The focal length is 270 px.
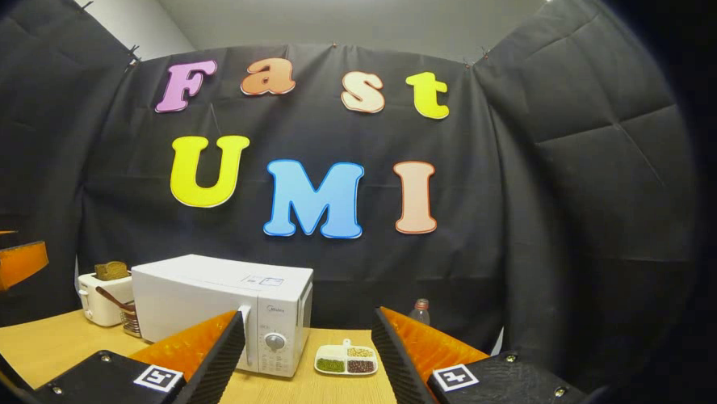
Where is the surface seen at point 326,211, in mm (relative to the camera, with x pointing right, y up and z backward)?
(-114, -38, -922)

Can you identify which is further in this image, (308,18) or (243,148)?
(308,18)

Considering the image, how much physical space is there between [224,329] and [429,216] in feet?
2.94

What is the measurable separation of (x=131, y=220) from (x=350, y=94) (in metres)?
1.10

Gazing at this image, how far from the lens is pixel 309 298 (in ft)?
2.10

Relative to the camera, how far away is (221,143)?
887mm

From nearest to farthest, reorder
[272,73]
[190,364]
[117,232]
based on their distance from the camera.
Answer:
[190,364]
[117,232]
[272,73]

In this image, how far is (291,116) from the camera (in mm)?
947

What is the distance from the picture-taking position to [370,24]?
6.113 ft

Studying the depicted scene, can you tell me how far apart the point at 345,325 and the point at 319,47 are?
4.557ft

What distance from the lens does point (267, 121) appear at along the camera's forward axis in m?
0.93

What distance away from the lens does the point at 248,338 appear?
415 millimetres

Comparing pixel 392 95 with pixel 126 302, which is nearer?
pixel 126 302

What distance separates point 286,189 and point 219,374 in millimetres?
863

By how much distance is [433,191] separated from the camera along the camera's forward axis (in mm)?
954

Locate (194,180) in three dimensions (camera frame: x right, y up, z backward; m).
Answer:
(-0.625, 0.098, -0.844)

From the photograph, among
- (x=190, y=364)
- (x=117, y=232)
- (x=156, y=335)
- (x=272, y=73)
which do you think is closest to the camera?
(x=190, y=364)

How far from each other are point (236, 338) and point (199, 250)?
0.89 m

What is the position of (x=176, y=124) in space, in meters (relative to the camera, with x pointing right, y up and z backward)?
(-0.755, 0.392, -0.852)

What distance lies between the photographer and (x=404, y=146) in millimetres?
979

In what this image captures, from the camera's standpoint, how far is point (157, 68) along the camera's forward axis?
0.86m

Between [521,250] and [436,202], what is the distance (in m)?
0.38

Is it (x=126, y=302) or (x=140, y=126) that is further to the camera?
(x=140, y=126)
